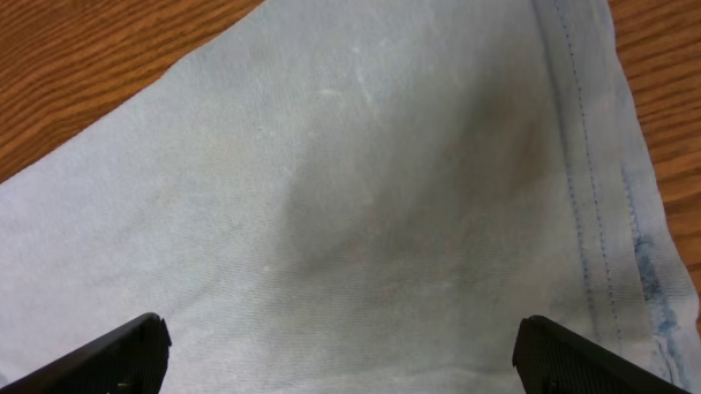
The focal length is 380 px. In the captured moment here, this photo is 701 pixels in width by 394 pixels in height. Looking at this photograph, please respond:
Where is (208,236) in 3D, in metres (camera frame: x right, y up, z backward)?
(-0.065, -0.018, -0.168)

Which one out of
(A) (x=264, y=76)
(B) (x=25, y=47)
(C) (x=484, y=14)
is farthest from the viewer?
(B) (x=25, y=47)

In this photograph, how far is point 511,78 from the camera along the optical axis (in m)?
0.13

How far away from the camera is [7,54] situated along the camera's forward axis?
0.564 feet

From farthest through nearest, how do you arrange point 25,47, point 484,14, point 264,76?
point 25,47
point 264,76
point 484,14

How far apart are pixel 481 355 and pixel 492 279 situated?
3.3 cm

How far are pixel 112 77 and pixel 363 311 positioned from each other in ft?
0.49

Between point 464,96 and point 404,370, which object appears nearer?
point 464,96

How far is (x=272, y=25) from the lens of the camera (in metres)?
0.14

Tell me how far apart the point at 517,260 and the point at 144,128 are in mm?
163

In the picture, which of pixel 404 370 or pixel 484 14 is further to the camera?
pixel 404 370

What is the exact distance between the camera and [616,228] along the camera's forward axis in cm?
12.9

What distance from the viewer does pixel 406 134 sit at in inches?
5.43

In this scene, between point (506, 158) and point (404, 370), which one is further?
point (404, 370)

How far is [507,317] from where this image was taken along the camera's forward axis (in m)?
0.14

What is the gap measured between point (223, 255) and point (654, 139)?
0.17 m

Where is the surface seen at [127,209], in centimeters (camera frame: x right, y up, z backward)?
(-10.6, -0.6, -17.5)

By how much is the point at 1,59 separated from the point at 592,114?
25.3cm

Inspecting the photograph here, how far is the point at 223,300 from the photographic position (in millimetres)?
173

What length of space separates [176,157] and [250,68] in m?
0.05

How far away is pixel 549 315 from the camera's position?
0.14 metres

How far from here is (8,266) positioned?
0.20 m

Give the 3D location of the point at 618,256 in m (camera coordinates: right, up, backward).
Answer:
(0.093, -0.021, -0.131)
